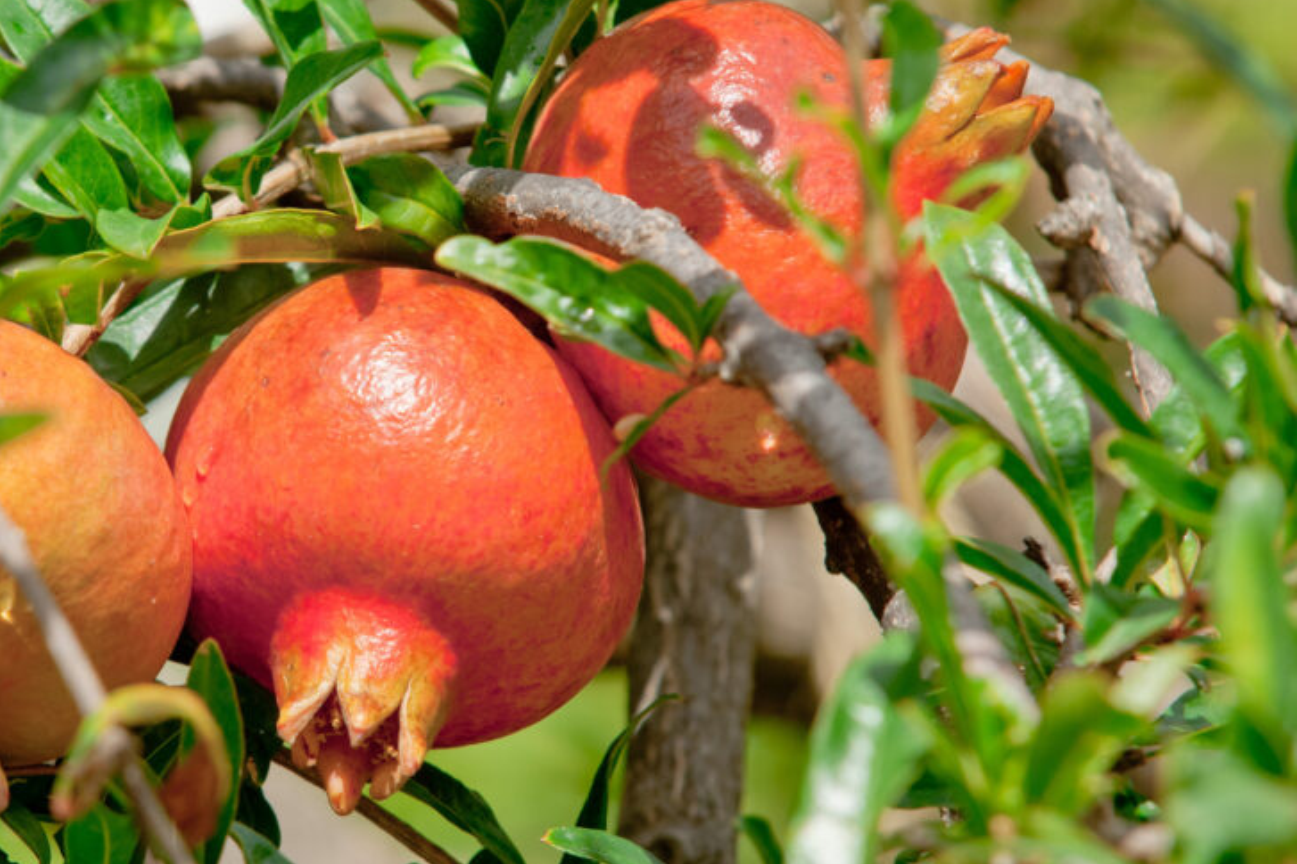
the ripe pomegranate at <402, 520> physical width = 8.0cm.
the pomegranate crown at <969, 113> grip opening = 3.1cm.
point-to-point distance the pomegranate crown at <969, 113>–the ripe pomegranate at <402, 520> = 11.7cm.
the pomegranate crown at <969, 113> depth from viewpoint = 40.2cm.
the ripe pomegranate at <402, 520> z-depth = 39.0cm.
